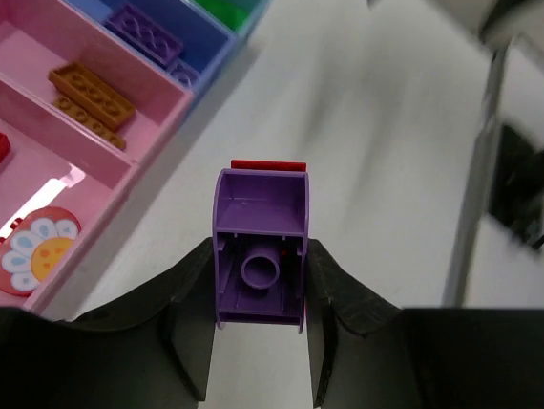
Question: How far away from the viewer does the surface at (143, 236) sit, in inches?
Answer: 12.5 in

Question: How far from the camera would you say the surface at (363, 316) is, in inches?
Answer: 2.9 in

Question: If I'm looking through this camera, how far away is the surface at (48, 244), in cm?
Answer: 25.4 cm

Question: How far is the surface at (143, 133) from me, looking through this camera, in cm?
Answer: 33.8 cm

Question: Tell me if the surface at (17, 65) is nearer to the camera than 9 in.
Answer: Nope

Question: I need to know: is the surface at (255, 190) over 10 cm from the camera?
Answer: Yep

